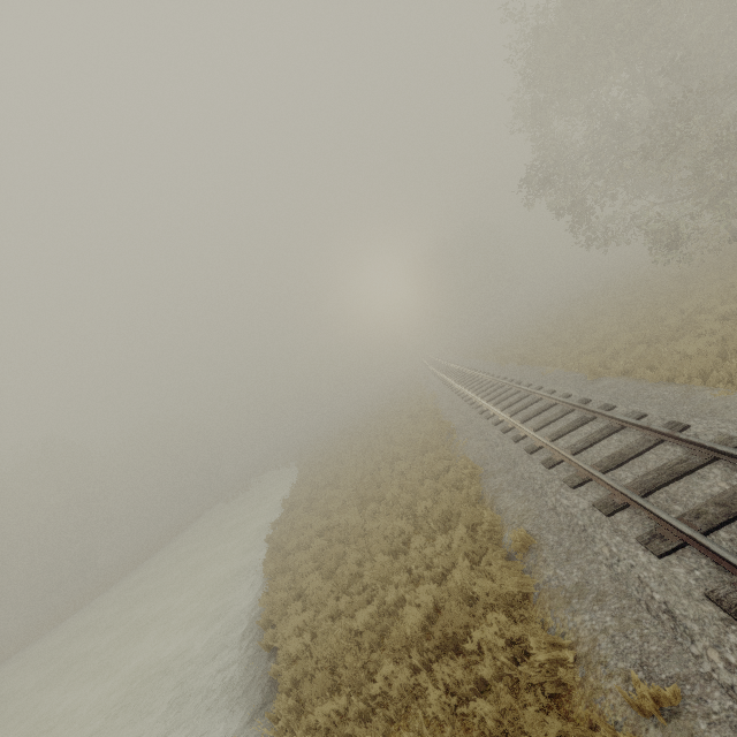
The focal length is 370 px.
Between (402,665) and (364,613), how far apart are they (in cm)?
166

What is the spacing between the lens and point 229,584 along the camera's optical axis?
55.1 ft

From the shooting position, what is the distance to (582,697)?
14.1 ft

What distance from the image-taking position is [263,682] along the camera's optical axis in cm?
852

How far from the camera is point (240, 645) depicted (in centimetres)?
1081

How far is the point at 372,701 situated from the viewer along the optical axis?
19.9 feet

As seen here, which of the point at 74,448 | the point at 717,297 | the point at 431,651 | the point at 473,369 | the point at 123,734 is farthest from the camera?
the point at 74,448

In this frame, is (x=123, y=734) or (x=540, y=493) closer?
(x=540, y=493)

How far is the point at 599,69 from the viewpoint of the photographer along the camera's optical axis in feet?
60.4

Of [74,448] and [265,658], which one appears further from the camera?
[74,448]

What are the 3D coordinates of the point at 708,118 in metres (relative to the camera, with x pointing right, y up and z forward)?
(15.12, 11.13, 16.38)

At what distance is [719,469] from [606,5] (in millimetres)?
20770

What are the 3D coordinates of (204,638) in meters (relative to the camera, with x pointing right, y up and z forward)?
(-5.78, -9.52, 12.98)

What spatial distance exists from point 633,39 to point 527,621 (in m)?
24.4

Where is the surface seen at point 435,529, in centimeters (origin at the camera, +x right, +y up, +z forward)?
(181, -430, 988)

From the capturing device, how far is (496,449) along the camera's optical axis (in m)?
11.7

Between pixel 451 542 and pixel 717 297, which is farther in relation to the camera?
pixel 717 297

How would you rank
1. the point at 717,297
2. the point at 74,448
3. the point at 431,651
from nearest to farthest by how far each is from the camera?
the point at 431,651 < the point at 717,297 < the point at 74,448

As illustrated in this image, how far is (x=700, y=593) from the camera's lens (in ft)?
13.8

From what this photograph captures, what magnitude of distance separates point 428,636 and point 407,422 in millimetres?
18184
